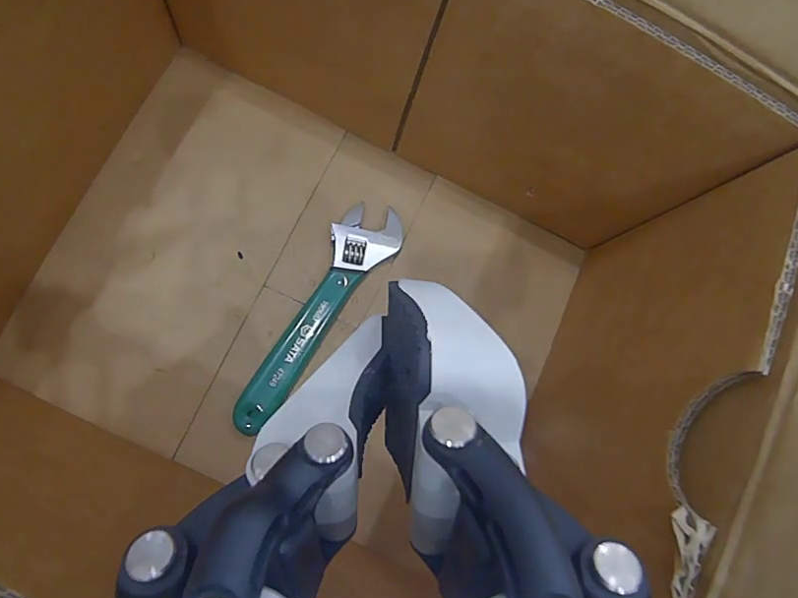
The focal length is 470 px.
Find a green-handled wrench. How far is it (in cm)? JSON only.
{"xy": [357, 248], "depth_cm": 28.0}
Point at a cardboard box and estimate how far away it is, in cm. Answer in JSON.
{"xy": [633, 34], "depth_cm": 15.4}
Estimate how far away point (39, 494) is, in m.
0.160
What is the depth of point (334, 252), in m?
0.280
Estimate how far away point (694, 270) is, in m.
0.195
